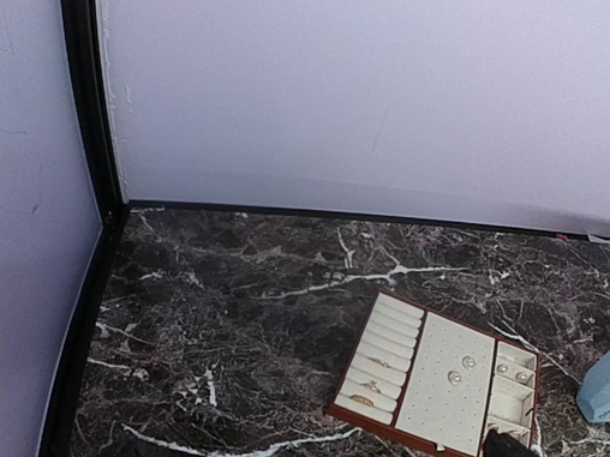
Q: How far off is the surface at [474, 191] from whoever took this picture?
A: 22.8 in
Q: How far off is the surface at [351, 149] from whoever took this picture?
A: 20.6 in
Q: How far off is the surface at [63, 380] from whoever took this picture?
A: 14.7 in
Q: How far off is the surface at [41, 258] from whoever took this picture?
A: 14.4 in
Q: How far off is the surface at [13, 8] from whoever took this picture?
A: 9.9 in
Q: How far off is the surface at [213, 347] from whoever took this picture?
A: 15.7 in
